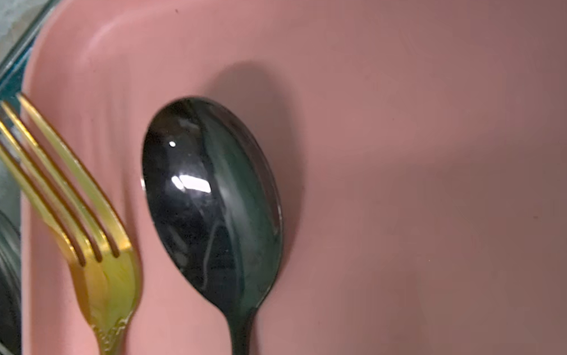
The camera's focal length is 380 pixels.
(1) Camera-to-gold fork @ <96, 268> range (cm)? Return JSON.
Solution: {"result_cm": 11.9}
(2) Next, the distance between the pink tray @ <528, 127> and the gold fork @ <96, 268>. Use cm. Return JSON.
Solution: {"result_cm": 12.3}
(3) Estimate how far from the lens the pink tray @ <528, 127> is. Use cm. Return JSON.
Solution: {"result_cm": 8.0}
(4) Compute the norm of the vector from pixel <87, 45> to pixel <333, 310>. Use cm. Return JSON.
Solution: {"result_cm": 11.5}
(5) From where this photo was taken, how far away is pixel <525, 182> (cm)? Return JSON.
Solution: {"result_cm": 7.8}
(6) Determine the distance from pixel <79, 134> to the black spoon @ <214, 209>. Use cm. Return JSON.
Solution: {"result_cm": 7.0}
(7) I need the actual distance from pixel <525, 182> to pixel <478, 344>, not the on-screen one. Use cm. Return JSON.
Solution: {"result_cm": 3.5}
(8) In this photo, does the black spoon @ <214, 209> lie less than 20 cm from the point the shot was taken from? Return JSON.
Solution: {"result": true}
